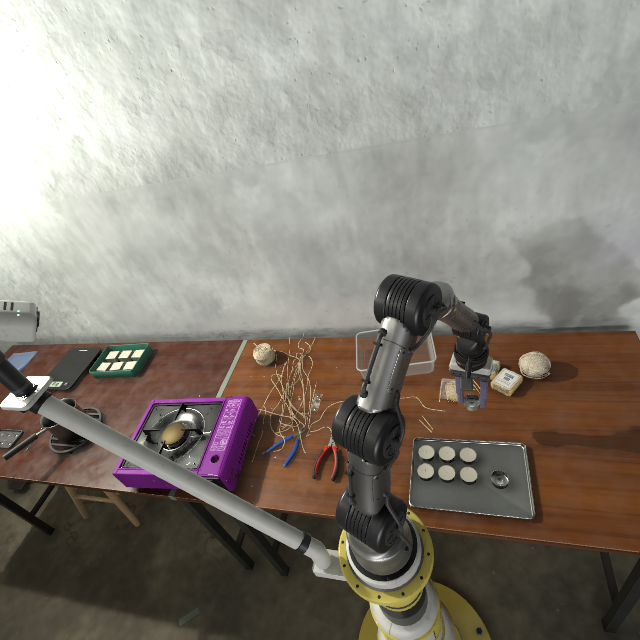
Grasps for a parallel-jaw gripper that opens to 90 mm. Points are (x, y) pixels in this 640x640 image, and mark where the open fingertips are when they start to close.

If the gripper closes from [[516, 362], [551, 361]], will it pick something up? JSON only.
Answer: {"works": true}

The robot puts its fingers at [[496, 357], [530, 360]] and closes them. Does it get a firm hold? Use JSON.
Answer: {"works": false, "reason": "finger_hits_object"}

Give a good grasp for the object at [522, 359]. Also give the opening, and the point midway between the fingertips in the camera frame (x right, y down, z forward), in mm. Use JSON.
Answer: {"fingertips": [[516, 366], [553, 365]], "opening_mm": 90, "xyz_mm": [570, 121, 1129]}

